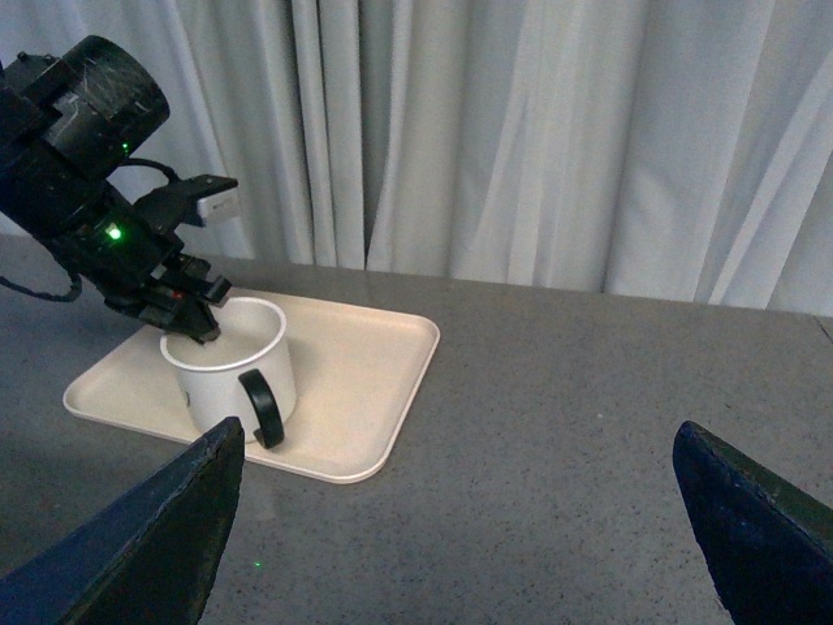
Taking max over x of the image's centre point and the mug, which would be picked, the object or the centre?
The centre
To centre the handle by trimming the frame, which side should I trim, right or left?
Right
